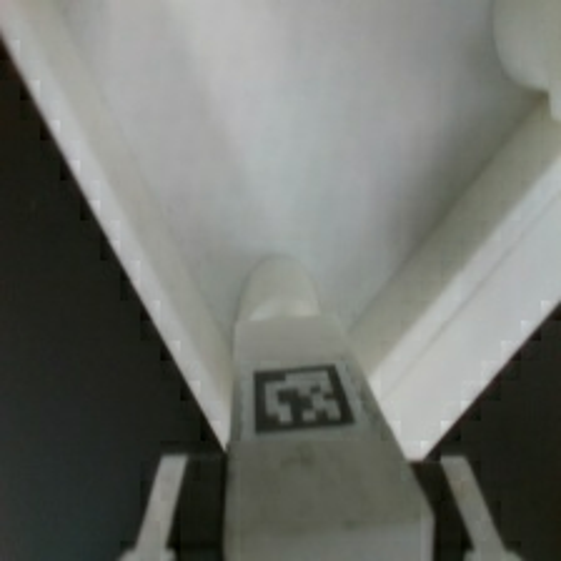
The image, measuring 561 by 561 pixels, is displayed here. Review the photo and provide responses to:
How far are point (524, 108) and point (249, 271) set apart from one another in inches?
4.34

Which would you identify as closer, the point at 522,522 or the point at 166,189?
the point at 166,189

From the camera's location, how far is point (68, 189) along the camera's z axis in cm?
14.5

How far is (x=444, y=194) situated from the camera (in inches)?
6.08

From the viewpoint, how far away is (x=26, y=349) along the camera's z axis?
0.156 meters

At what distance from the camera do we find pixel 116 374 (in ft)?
0.526

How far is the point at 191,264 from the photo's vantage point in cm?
15.3

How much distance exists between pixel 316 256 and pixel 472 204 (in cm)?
5.9

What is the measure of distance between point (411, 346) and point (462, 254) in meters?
0.025

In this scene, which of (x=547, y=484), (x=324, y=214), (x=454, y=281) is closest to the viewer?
(x=454, y=281)

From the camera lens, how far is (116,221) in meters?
0.122

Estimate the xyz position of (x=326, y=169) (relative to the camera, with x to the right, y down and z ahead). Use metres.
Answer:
(0.016, -0.023, 0.150)

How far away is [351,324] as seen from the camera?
16.2 cm

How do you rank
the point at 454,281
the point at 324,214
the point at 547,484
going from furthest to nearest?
the point at 547,484, the point at 324,214, the point at 454,281

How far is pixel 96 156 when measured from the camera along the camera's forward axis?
0.389 feet

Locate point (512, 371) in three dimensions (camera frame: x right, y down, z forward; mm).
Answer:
(98, 23, 172)

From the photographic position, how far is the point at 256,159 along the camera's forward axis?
0.147m

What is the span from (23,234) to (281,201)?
96 mm

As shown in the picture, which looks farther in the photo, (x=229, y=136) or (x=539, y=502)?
(x=539, y=502)

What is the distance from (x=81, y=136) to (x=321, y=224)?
0.084 m

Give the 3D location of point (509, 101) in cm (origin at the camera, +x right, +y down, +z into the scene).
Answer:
(8.5, -3.7, 14.9)

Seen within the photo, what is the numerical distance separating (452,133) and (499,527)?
11.1cm

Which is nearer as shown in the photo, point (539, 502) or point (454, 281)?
point (454, 281)
